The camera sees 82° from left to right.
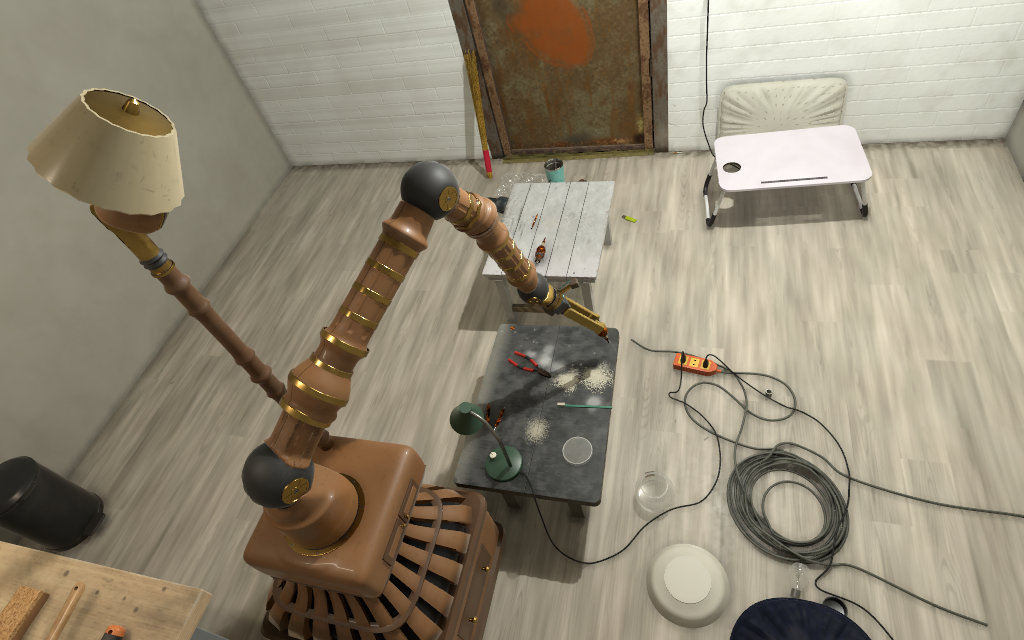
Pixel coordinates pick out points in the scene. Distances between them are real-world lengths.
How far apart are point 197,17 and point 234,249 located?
126.6 centimetres

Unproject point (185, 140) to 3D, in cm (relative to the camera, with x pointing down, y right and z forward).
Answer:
(-96.6, -175.7, 316.1)

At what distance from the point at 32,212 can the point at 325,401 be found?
2137mm

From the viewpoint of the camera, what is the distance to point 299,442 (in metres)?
1.238

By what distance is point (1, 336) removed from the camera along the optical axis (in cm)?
237.4

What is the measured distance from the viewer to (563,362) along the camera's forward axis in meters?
2.117

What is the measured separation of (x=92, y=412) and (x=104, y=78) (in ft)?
5.100

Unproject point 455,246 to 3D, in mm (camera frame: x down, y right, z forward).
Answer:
(-388, -298, 3101)

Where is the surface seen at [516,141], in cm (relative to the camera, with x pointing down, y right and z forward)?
(-104.7, 2.6, 344.6)

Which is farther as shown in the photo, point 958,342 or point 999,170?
point 999,170

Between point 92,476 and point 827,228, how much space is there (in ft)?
11.385

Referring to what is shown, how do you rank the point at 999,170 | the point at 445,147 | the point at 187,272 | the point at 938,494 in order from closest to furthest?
the point at 938,494
the point at 999,170
the point at 187,272
the point at 445,147

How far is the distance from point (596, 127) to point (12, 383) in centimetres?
297.2

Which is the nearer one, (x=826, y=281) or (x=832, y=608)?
(x=832, y=608)

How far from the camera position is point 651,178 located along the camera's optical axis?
3120 mm

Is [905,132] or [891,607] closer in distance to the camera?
[891,607]

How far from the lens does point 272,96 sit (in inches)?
140.15

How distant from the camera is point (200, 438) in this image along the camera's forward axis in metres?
2.627

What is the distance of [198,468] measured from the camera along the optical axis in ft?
8.274

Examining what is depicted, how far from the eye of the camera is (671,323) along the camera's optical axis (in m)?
2.487

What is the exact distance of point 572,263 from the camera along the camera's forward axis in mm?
2357

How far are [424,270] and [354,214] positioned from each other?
2.476ft

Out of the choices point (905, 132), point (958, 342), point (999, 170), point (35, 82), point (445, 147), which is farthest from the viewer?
point (445, 147)
